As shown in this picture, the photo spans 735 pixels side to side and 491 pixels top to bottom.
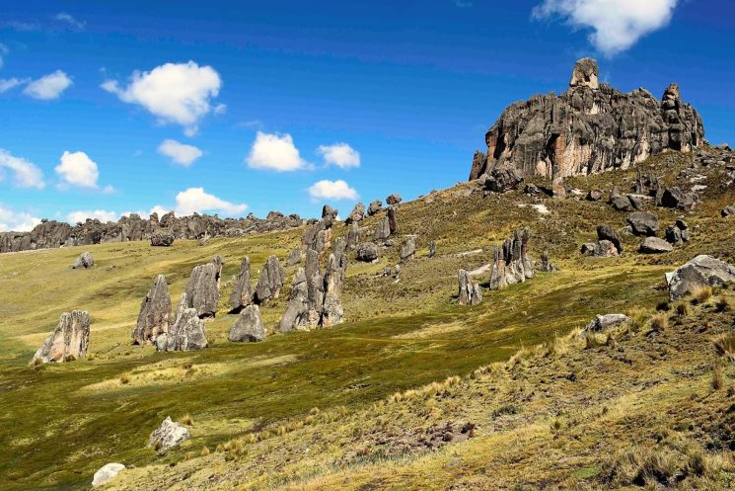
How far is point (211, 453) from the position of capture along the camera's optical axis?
33.4 meters

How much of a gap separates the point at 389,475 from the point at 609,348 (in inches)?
647

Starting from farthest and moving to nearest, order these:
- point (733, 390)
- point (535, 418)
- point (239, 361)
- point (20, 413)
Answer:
point (239, 361) → point (20, 413) → point (535, 418) → point (733, 390)

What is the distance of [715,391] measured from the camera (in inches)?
689

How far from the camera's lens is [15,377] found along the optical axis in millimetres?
69916

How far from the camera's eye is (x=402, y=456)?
72.9ft

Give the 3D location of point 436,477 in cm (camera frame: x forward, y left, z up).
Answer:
(1779, -245, -826)

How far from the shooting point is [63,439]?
45894mm

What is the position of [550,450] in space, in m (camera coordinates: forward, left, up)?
(17.47, -6.35, -7.13)

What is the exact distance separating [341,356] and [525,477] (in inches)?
2163

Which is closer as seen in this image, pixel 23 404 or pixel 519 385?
pixel 519 385

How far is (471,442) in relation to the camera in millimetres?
21757

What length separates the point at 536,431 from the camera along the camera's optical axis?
20.3m

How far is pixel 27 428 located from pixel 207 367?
76.4 ft

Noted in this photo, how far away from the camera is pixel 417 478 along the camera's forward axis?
18.1 meters

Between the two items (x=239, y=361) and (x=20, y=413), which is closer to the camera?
(x=20, y=413)

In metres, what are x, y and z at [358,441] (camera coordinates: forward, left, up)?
(27.33, 0.49, -10.70)

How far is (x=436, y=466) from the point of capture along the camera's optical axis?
63.1ft

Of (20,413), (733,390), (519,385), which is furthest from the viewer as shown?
(20,413)

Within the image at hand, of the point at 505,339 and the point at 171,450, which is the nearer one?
the point at 171,450

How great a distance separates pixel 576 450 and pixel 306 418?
25.1 m

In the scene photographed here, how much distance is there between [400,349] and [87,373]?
44233 millimetres

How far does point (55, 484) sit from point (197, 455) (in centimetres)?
1087
